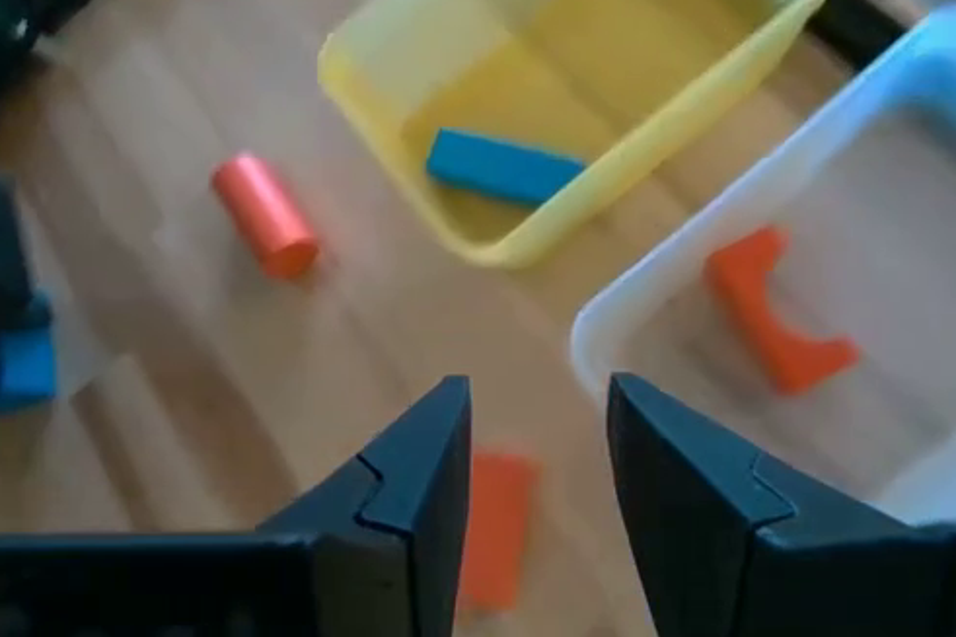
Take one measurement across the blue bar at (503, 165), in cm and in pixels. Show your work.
Real size ≈ 2.7 cm
Edge pixels: (496, 196), (509, 144)
Size in pixels = √((509 - 496)² + (196 - 144)²) = 54 px
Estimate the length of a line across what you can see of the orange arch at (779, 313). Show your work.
Real size ≈ 6.5 cm
Edge pixels: (734, 243), (822, 381)
Size in pixels = √((822 - 734)² + (381 - 243)²) = 164 px
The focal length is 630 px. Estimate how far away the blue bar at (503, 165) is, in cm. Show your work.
Distance from the camera = focal length · real size / size in pixels = 630 · 2.7 / 54 = 31.5 cm
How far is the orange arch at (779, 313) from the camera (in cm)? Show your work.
Distance from the camera = focal length · real size / size in pixels = 630 · 6.5 / 164 = 25.0 cm
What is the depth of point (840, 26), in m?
0.285
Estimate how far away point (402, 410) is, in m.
0.300
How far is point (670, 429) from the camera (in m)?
0.082
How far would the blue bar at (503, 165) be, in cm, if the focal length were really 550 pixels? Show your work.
Distance from the camera = focal length · real size / size in pixels = 550 · 2.7 / 54 = 27.5 cm
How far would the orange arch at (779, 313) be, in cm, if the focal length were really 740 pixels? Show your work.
Distance from the camera = focal length · real size / size in pixels = 740 · 6.5 / 164 = 29.3 cm
